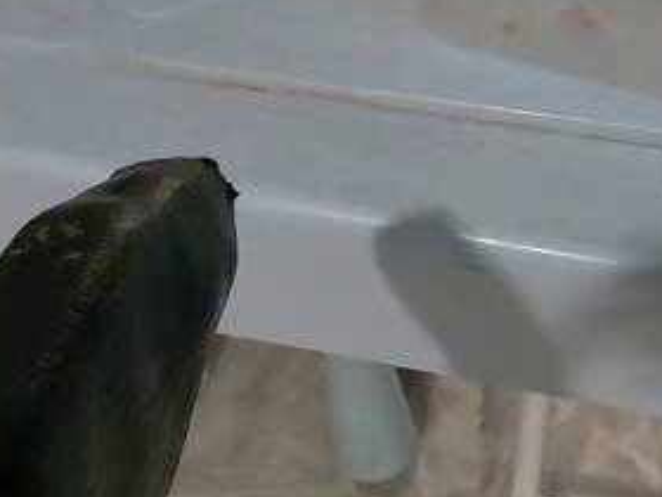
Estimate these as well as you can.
* **the point at (x=403, y=301) observed depth (cm):** 17.2
* **real distance the point at (x=403, y=301) to the point at (x=417, y=318) (cm):** 0.4
* **the point at (x=107, y=349) depth (from camera) (cm):** 7.3
* **estimated depth of the point at (x=91, y=254) (cm):** 7.8
* **Distance (the point at (x=91, y=254), the point at (x=107, y=349)) (cm):** 0.9
